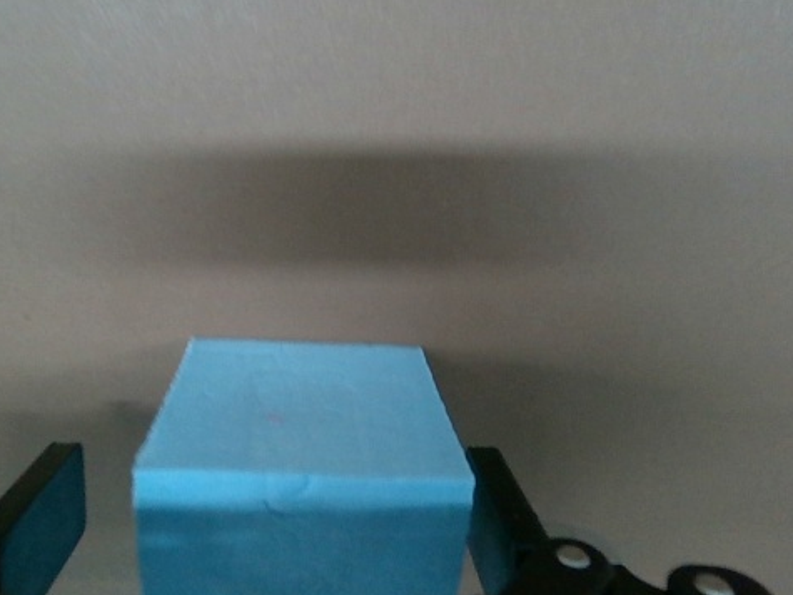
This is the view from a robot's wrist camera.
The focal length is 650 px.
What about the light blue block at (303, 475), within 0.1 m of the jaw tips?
Yep
